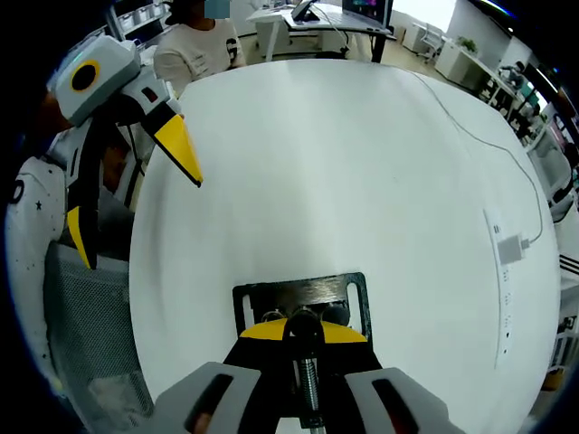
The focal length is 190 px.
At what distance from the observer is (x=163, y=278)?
0.638 ft

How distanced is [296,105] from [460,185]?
304 millimetres

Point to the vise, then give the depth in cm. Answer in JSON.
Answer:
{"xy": [299, 292], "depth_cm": 14.7}

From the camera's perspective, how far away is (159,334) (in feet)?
0.563

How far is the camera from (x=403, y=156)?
9.41 inches

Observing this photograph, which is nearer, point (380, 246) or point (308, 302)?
point (308, 302)

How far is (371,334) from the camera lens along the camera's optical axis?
16.9cm

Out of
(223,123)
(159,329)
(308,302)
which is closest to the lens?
(308,302)

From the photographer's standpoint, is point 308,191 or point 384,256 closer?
point 384,256

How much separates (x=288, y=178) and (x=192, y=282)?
171mm

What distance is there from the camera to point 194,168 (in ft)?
0.310

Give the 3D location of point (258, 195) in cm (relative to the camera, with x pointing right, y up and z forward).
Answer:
(-4.8, 4.0, 22.4)

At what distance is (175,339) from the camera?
171 mm

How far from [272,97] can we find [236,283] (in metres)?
0.312

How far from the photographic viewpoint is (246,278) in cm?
19.5

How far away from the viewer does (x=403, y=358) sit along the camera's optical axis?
0.526 feet

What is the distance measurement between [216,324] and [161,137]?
18.6cm

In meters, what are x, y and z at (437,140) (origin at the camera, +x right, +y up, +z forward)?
(0.251, 0.161, 0.253)
